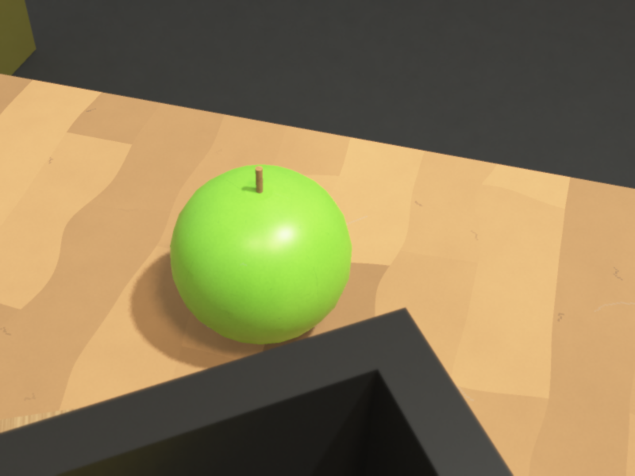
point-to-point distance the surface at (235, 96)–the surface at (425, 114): 33.1 centimetres.
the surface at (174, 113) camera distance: 43.1 centimetres.
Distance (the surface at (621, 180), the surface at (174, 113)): 108.8 centimetres.
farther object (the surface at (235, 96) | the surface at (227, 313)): The surface at (235, 96).
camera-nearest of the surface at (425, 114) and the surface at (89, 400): The surface at (89, 400).
